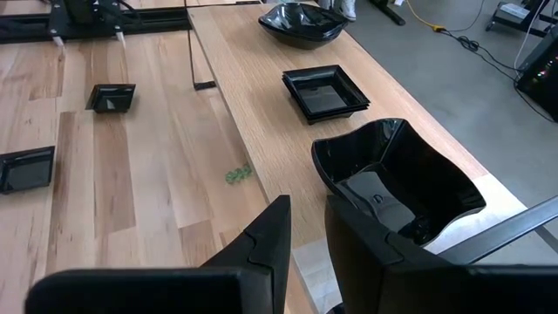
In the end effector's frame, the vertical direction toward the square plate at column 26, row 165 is down.
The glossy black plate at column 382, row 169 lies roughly 13 centimetres from the fingertips.
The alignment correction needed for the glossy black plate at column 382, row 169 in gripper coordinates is 7 centimetres to the right and 3 centimetres down.
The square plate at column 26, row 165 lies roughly 41 centimetres from the fingertips.
